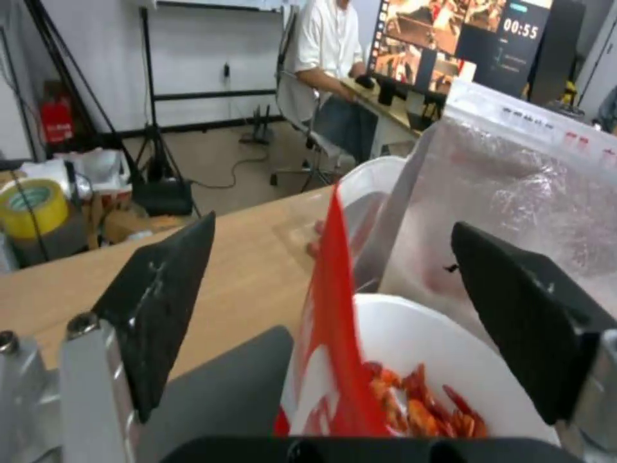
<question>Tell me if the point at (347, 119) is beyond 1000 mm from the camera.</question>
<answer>Yes.</answer>
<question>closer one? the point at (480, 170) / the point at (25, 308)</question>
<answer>The point at (480, 170).</answer>
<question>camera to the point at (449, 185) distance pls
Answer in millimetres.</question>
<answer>375 mm.</answer>
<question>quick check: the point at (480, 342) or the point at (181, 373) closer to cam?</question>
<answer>The point at (480, 342).</answer>
